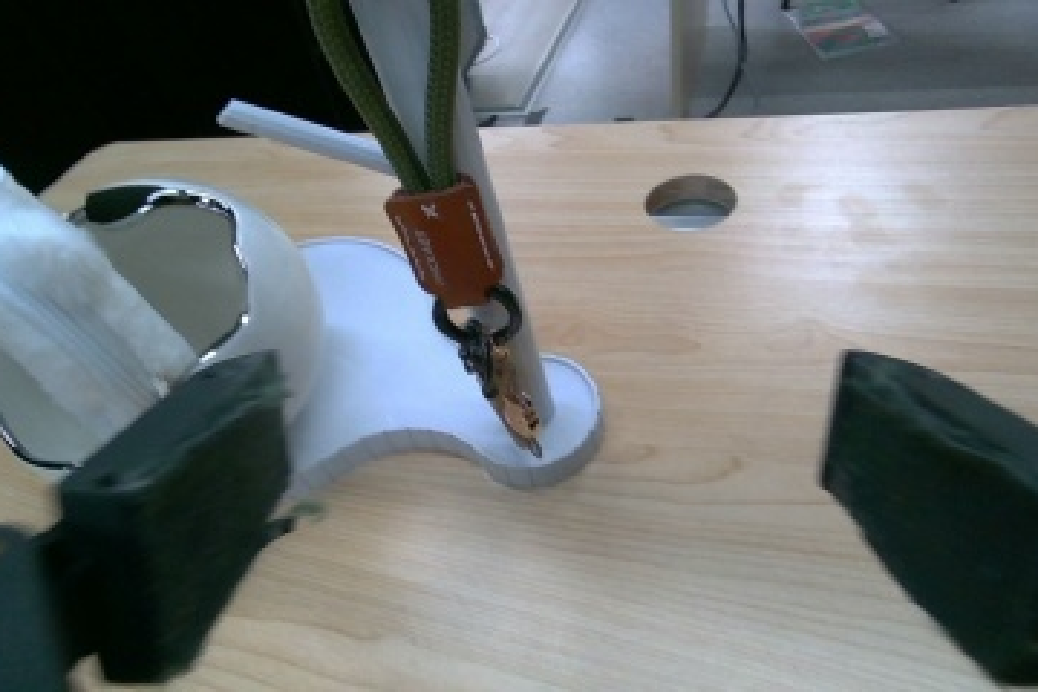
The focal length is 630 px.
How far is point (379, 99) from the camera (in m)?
0.144
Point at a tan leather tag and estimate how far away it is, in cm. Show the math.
Pixel: (439, 220)
Edge pixels: (409, 258), (488, 230)
Span in the image = sqrt((488 - 409)^2 + (258 - 230)^2) = 84 px
Actual span ≈ 2.4 cm
Distance = focal length * actual span / span in the image = 630 * 2.4 / 84 = 18.0 cm
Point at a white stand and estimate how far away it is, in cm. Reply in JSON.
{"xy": [396, 402], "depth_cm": 28.5}
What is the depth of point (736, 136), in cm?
38.0
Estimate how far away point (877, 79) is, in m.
1.447
